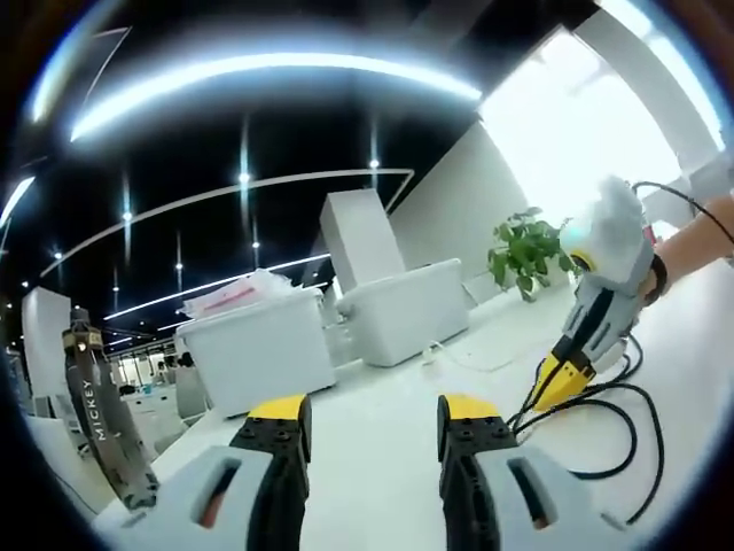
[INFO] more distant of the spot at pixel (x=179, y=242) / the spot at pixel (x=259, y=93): The spot at pixel (x=179, y=242).
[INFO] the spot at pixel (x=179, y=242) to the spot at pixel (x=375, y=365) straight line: 3.97 metres.
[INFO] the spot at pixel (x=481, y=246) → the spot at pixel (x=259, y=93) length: 3.05 metres.
